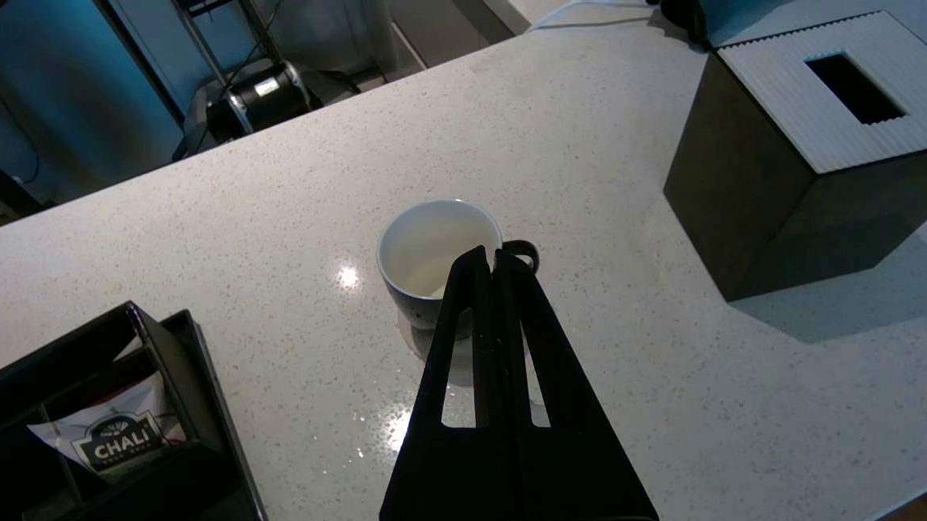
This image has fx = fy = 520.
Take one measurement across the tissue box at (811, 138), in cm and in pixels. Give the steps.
True span ≈ 19.4 cm
Edge pixels: (787, 33), (842, 273)
Span in the image = √((842 - 787)² + (273 - 33)²) = 246 px
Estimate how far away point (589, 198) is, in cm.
50.5
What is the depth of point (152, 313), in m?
0.49
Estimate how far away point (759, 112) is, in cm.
34.5
